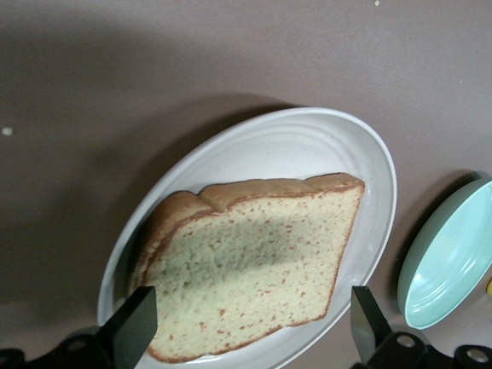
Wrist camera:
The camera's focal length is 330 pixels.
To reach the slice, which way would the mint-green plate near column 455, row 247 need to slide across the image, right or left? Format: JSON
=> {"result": "left"}
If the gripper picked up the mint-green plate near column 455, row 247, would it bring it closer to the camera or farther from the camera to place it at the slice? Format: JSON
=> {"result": "closer"}
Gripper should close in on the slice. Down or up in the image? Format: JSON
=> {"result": "up"}
